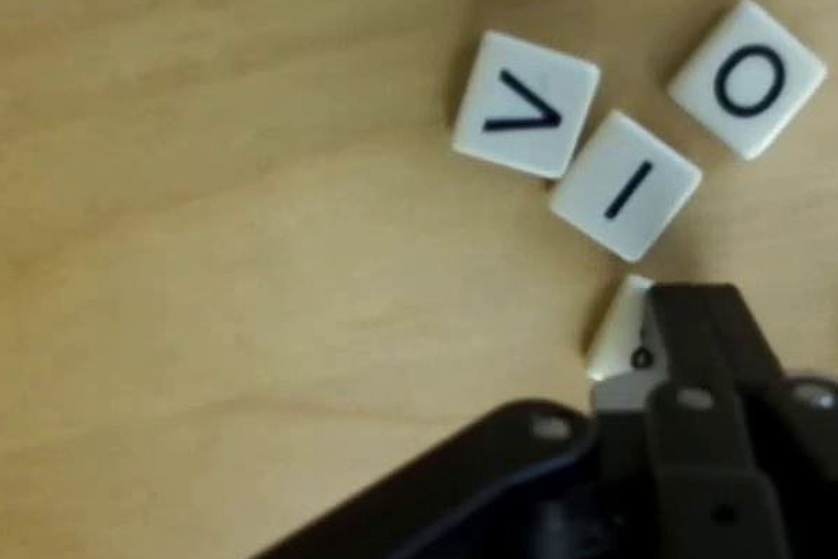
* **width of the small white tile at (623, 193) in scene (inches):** 0.7
